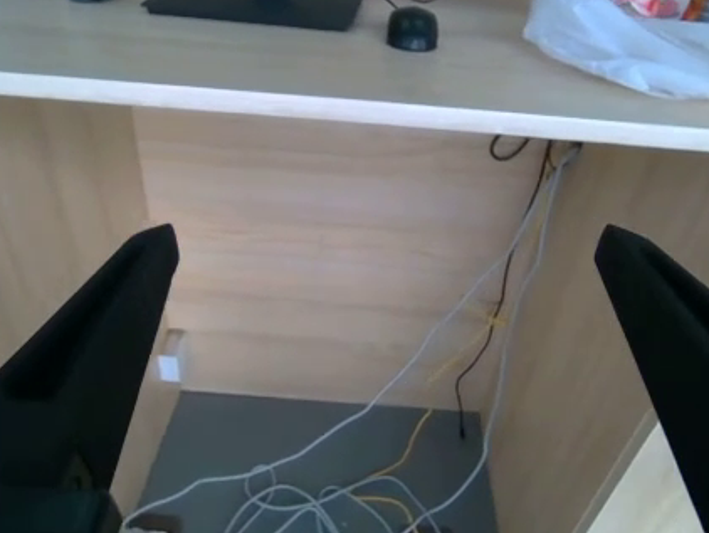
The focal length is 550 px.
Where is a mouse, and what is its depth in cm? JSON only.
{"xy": [412, 21], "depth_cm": 51.9}
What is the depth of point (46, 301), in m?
0.738
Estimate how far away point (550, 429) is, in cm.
89.4
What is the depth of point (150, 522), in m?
1.093
